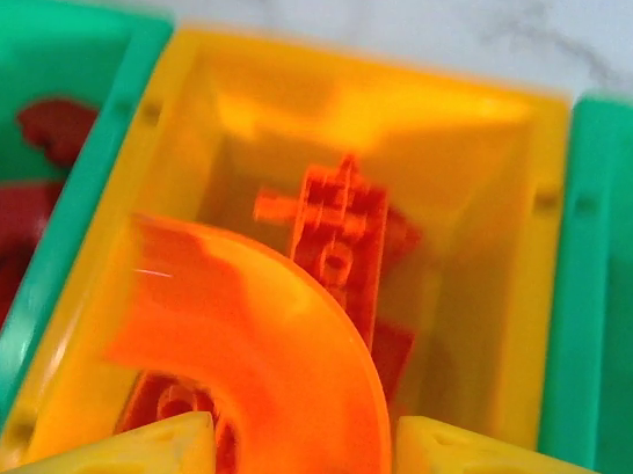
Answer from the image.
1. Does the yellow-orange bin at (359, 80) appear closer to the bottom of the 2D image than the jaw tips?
no
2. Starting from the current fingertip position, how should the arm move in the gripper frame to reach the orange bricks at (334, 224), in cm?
right: 0.9, then up: 1.9, then forward: 7.7
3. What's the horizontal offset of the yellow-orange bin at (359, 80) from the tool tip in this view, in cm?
right: 1.5
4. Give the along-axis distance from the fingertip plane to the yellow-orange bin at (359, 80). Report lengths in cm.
7.4
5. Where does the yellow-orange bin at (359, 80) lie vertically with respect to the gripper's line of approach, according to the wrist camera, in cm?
up: 6.4
